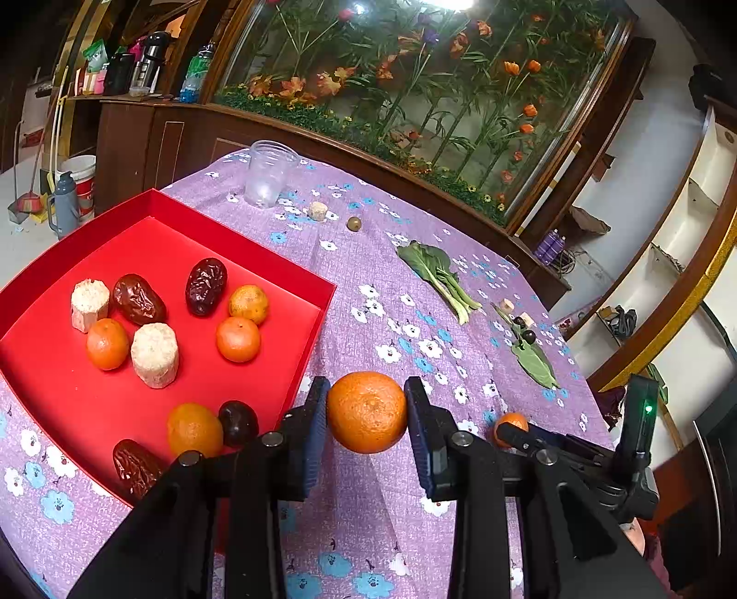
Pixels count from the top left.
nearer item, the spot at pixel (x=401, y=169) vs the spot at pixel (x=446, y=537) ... spot at pixel (x=446, y=537)
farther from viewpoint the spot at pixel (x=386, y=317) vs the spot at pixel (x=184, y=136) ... spot at pixel (x=184, y=136)
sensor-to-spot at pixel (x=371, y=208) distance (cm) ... 57
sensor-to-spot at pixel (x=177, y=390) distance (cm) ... 15
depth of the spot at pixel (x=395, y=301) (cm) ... 35
